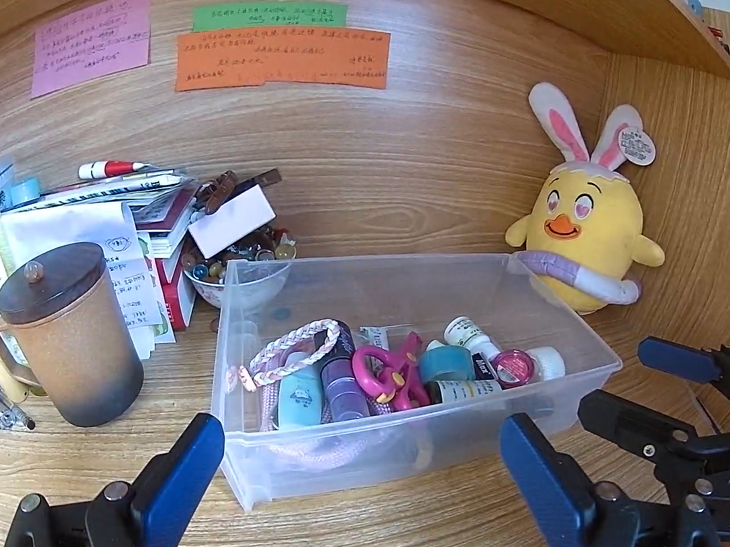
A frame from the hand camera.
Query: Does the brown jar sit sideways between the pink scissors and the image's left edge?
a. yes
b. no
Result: a.
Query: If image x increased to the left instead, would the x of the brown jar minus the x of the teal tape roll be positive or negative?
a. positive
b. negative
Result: a.
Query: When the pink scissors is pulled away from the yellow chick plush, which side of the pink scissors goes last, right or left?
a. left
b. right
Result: b.
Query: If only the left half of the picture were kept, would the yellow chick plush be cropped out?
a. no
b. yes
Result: b.
